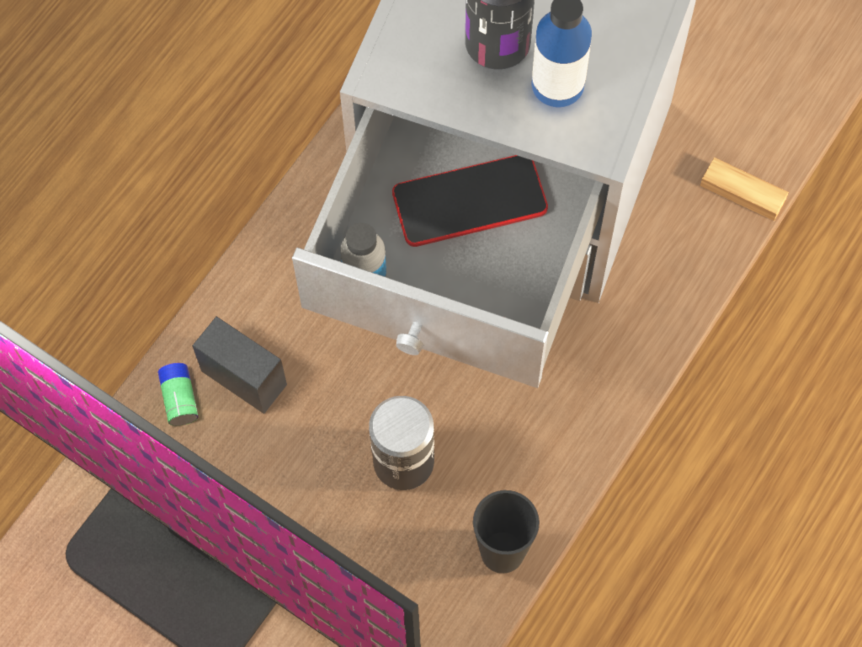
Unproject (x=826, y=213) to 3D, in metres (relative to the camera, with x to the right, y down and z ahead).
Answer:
(0.650, -0.181, 2.845)

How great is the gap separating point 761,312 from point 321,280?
1.26 m

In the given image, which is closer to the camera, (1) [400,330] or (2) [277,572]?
(2) [277,572]

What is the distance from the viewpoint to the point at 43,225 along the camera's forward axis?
112.05 inches

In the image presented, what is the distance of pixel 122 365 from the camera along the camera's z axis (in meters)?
2.75

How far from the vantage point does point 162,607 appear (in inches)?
70.89

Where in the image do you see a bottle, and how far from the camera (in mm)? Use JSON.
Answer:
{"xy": [561, 54], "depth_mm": 1616}

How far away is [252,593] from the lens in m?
1.81

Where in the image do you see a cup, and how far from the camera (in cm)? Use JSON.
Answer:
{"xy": [505, 529], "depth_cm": 182.8}

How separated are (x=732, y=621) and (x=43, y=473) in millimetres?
1078

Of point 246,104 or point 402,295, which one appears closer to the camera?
point 402,295

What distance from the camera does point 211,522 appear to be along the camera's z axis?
5.102ft

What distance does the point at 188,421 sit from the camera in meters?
1.88

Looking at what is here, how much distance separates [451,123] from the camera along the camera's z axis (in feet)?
5.57

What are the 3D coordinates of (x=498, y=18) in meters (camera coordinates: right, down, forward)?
(0.064, -0.287, 1.633)

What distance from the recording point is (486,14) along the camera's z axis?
163.2 cm

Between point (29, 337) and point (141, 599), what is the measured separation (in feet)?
3.47

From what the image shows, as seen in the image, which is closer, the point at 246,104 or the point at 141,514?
the point at 141,514

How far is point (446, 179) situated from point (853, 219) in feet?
4.02
